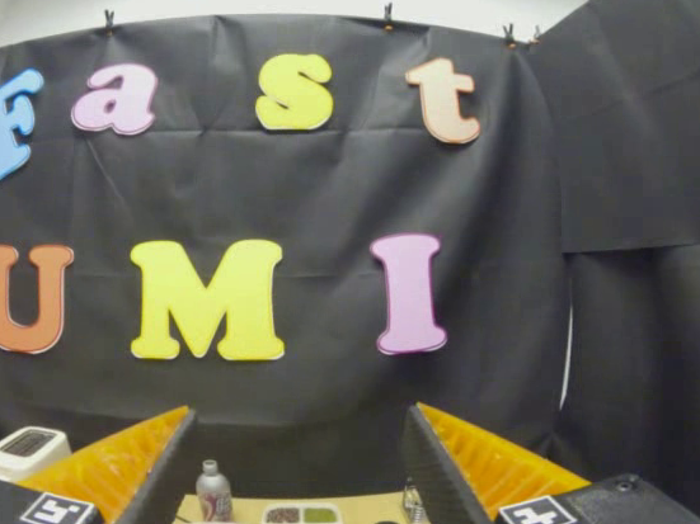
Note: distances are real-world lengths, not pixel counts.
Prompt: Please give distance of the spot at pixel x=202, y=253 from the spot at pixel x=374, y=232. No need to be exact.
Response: My estimate is 16 inches.

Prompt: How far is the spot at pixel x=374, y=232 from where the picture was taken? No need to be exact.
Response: Approximately 38 inches.

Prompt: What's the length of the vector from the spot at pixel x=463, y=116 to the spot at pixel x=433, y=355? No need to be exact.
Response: Roughly 29 inches.

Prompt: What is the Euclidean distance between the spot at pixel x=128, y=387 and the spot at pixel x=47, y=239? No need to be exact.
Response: Just about 18 inches.

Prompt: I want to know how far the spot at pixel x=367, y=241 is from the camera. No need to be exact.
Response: About 37 inches.

